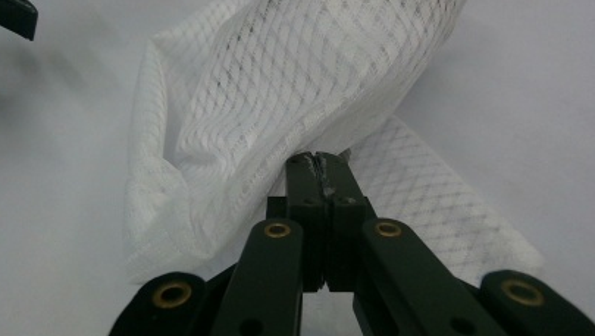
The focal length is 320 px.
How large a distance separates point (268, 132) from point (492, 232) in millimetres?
102

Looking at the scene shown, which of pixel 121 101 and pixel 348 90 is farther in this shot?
pixel 121 101

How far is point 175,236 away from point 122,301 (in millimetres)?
42

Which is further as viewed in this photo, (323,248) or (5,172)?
(5,172)

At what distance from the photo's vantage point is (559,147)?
0.147m

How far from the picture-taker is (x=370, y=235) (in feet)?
0.236

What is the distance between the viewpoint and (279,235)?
0.071 meters

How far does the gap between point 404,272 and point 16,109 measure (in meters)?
0.288

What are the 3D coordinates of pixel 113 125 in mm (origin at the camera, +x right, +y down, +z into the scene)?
(-119, -28, 204)

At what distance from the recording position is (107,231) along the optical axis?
0.551 feet

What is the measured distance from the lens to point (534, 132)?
0.153 metres

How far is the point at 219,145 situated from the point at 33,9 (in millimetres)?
171

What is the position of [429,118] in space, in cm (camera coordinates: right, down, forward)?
(6.9, -2.6, 16.7)

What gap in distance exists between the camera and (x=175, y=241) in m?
0.142

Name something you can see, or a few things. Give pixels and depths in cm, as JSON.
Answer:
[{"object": "netted fabric", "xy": [278, 88], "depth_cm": 13.6}]

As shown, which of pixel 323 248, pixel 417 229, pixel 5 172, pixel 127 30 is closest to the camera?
pixel 323 248

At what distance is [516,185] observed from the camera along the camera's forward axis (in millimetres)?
142

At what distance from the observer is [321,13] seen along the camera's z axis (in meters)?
0.123
